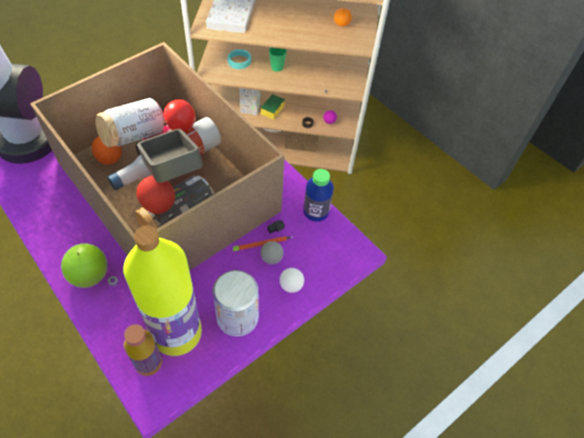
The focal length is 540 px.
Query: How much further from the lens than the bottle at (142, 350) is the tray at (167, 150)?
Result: About 19.5 centimetres.
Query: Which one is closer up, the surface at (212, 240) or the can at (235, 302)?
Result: The can at (235, 302) is in front.
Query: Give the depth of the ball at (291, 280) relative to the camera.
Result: Around 95.7 centimetres.
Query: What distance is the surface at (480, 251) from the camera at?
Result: That's 219.0 centimetres.
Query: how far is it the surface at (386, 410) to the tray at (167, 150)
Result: Roughly 123.8 centimetres.
